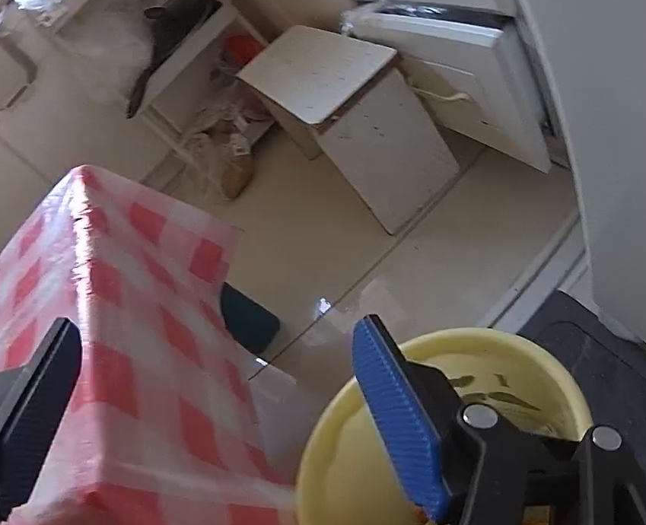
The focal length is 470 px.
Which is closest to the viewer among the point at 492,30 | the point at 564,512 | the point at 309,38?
the point at 564,512

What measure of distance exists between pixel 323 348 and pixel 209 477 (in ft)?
1.525

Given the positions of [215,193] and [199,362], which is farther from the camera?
[215,193]

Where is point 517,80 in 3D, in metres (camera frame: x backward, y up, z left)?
(-0.480, 0.197, -0.234)

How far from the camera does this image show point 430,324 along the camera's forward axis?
670mm

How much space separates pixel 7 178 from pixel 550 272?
54.14 inches

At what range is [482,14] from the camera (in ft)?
1.554

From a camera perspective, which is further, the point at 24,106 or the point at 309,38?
the point at 24,106

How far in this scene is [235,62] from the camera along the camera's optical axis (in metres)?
1.134

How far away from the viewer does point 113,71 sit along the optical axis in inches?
35.97

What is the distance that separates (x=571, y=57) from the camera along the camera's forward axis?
8.63 inches

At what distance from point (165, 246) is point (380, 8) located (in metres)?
0.470

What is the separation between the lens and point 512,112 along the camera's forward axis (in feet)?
1.735

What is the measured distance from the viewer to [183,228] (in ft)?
2.093

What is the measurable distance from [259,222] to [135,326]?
0.695 m

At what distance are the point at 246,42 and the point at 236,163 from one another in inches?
12.37

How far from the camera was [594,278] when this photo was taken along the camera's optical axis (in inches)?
15.72

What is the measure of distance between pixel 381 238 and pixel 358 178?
0.138 meters

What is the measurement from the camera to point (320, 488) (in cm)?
34.7

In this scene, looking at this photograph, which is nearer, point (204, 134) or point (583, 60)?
point (583, 60)

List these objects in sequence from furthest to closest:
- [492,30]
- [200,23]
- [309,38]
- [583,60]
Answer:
[200,23] > [309,38] > [492,30] > [583,60]

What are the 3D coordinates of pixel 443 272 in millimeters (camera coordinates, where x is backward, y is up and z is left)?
(-707, -19, -187)

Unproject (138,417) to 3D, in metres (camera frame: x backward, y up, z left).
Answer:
(-0.266, -0.100, 0.111)
